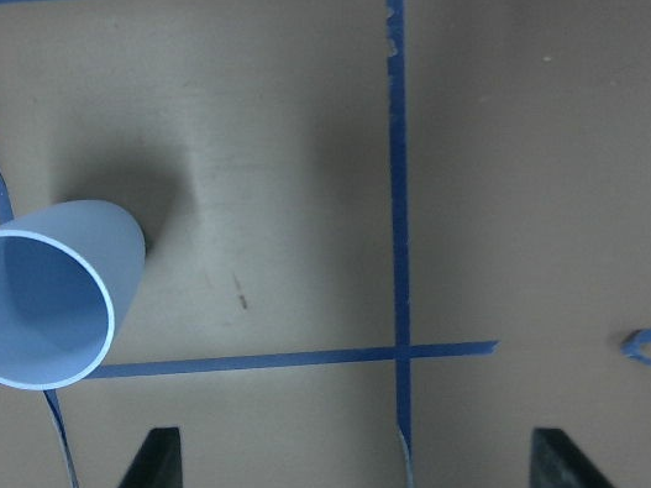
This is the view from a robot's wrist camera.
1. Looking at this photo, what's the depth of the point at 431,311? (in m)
0.377 meters.
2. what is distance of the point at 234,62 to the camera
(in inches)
12.4 inches.
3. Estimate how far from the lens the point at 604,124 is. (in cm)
34.0 centimeters.
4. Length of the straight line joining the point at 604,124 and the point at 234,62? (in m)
0.218 meters.
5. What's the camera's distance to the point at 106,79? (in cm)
31.5 centimeters.
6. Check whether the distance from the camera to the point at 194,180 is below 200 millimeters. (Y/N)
N.
